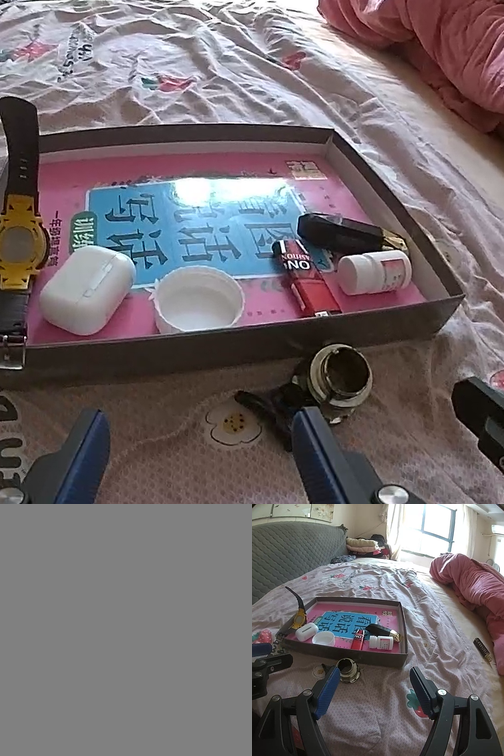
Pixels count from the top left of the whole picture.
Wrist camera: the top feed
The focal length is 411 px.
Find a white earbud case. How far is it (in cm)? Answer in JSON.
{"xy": [88, 289], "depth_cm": 22.2}
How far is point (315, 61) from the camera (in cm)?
53.7
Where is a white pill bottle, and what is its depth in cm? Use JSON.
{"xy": [375, 271], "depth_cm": 24.8}
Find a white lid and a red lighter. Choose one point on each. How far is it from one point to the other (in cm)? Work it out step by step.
White lid: pixel (200, 302), depth ≈ 23.4 cm
Red lighter: pixel (309, 279), depth ≈ 25.5 cm
Gap across the image ≈ 7.0 cm
Depth gap = 25.5 - 23.4 = 2.1 cm
Straight-line distance = sqrt(gap across the image^2 + depth gap^2) = sqrt(7.0^2 + 2.1^2) = 7.3 cm
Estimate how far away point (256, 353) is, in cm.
22.6
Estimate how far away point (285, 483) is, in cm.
19.7
